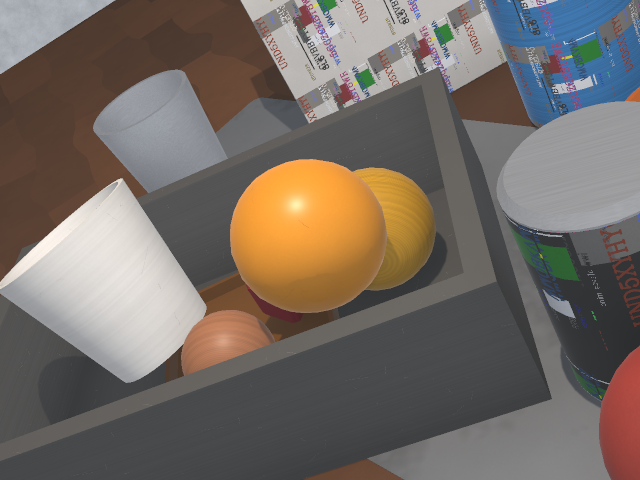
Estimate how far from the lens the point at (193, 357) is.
0.432 m
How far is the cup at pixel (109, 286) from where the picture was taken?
0.431 m
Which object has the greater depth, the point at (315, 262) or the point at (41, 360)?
the point at (41, 360)
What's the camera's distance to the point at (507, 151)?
0.549 m
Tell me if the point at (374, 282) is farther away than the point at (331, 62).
no
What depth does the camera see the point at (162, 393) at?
0.393 m
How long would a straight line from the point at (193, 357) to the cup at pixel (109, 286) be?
0.054 m
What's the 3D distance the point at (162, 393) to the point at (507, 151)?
0.275 m
